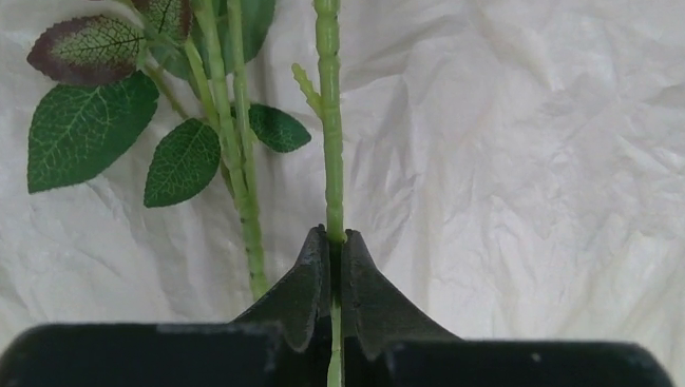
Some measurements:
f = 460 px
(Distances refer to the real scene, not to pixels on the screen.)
range the spot at <553, 211> to the spot at <630, 323>:
0.080m
range the spot at <8, 300> to the spot at <379, 61>:
0.137m
range the spot at <533, 131> to the spot at <107, 42>:
0.152m
